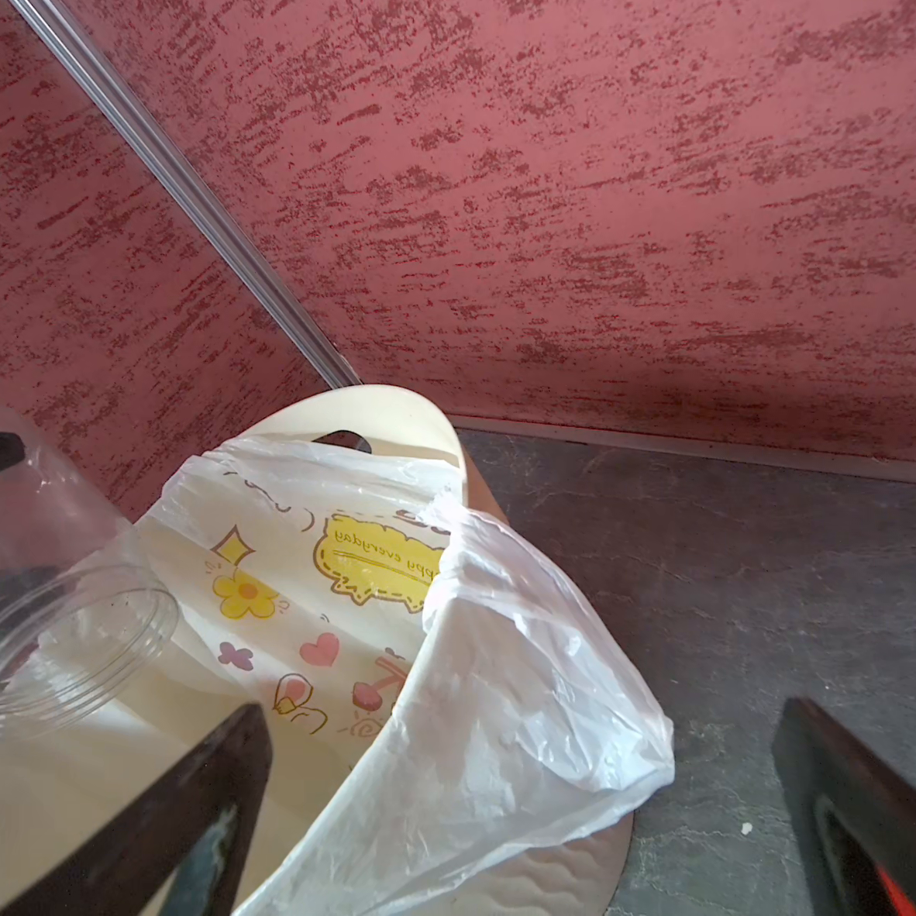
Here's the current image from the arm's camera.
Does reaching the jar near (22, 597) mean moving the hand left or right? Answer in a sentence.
In the photo, the jar near (22, 597) is found to the left of the gripper.
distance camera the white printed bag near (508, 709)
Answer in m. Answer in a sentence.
The white printed bag near (508, 709) appears at a camera distance of 0.185 metres.
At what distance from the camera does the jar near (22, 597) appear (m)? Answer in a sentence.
The jar near (22, 597) sits 0.189 metres from the camera.
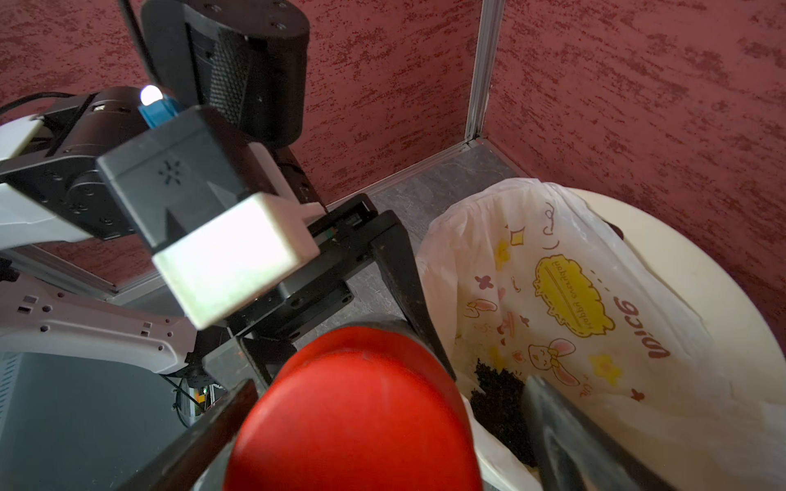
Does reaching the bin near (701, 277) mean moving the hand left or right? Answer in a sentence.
In the photo, the bin near (701, 277) is found to the right of the gripper.
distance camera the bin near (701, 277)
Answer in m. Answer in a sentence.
The bin near (701, 277) appears at a camera distance of 0.239 metres.
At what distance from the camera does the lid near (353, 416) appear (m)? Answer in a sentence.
The lid near (353, 416) sits 0.065 metres from the camera.
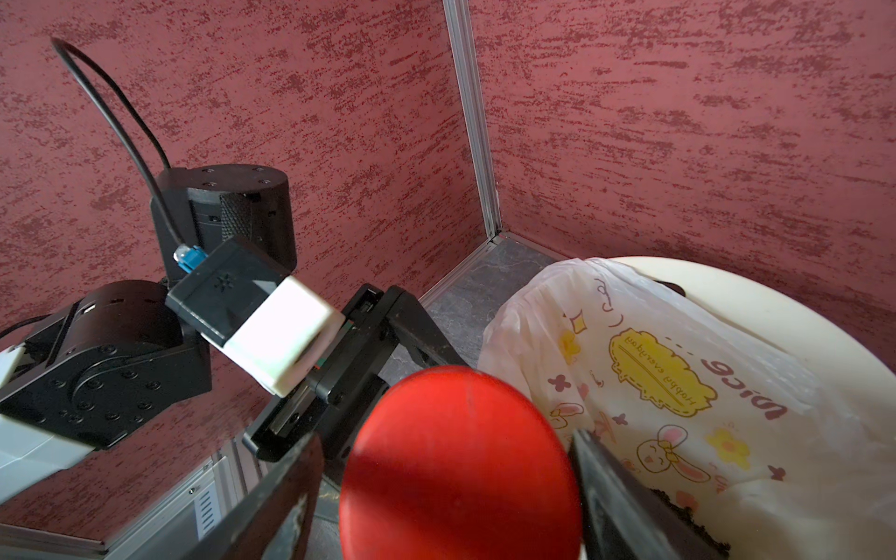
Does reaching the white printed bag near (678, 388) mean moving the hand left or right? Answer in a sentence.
In the photo, the white printed bag near (678, 388) is found to the right of the gripper.
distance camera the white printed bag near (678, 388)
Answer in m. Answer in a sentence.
The white printed bag near (678, 388) appears at a camera distance of 0.324 metres.
